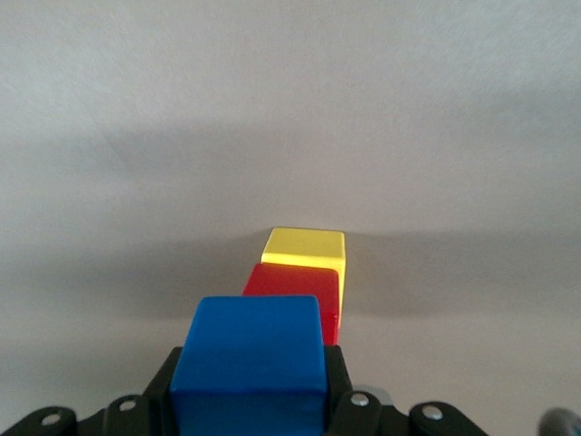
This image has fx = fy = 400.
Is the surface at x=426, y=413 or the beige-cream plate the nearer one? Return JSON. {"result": null}
camera to the surface at x=333, y=85 distance pls
Report lengths in centimetres. A rough figure will do. Return JSON. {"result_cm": 24}
Tell which is farther away: the surface at x=331, y=351 or the surface at x=493, y=254. Return JSON. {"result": "surface at x=493, y=254"}
Give a pixel on the blue cube, and its distance along the optical axis in centimetres. Return JSON. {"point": [249, 366], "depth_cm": 13}
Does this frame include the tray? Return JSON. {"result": false}
